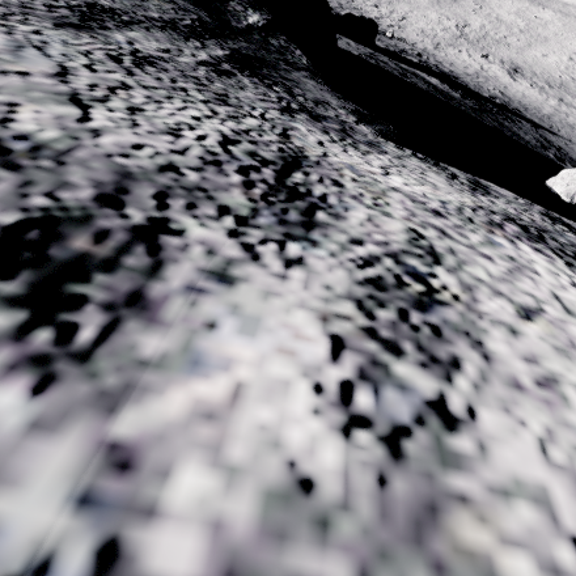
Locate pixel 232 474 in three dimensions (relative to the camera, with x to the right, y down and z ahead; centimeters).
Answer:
(-4, 16, 36)

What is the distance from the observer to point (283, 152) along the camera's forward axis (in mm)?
1035

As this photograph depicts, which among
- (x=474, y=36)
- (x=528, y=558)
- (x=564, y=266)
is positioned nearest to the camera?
(x=528, y=558)

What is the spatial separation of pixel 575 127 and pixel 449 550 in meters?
31.1

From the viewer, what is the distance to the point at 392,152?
1.46m

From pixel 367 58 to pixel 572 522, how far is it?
42.8 feet

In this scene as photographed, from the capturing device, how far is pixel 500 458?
432mm

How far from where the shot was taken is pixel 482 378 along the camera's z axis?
1.73ft

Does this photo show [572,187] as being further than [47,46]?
Yes

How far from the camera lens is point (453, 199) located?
1.11 m

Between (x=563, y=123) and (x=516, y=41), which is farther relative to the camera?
(x=516, y=41)

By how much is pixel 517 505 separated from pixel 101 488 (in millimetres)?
370

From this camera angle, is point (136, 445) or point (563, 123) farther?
point (563, 123)

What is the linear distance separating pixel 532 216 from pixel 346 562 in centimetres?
130

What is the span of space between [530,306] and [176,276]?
594 millimetres

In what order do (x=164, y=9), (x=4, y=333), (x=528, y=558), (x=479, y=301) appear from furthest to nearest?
(x=164, y=9)
(x=479, y=301)
(x=4, y=333)
(x=528, y=558)

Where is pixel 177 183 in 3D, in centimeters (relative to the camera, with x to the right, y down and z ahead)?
(-19, -18, 75)

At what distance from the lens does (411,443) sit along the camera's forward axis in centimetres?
42

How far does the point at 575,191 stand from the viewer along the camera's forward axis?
588cm

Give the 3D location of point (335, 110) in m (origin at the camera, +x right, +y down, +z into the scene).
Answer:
(0.22, -0.79, 1.80)

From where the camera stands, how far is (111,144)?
0.77 meters

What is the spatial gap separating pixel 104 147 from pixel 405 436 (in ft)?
2.24

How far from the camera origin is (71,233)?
0.57 meters
